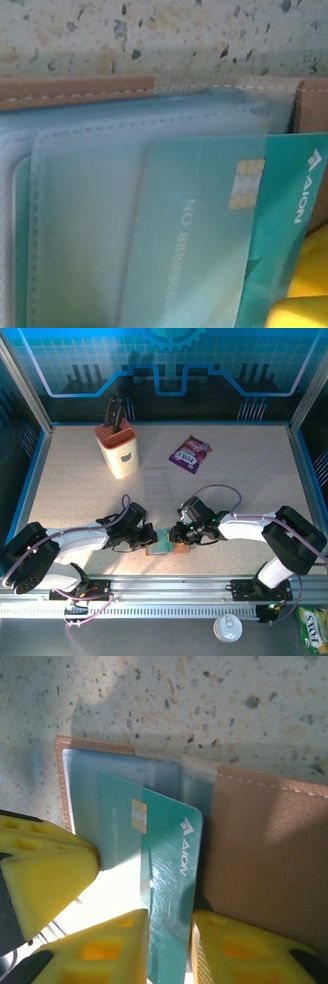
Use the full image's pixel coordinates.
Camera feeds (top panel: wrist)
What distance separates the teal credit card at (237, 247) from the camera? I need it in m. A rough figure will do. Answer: ~0.11 meters
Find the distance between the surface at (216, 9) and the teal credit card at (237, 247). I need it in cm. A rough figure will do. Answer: ~5 centimeters
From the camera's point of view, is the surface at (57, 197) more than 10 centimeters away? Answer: no
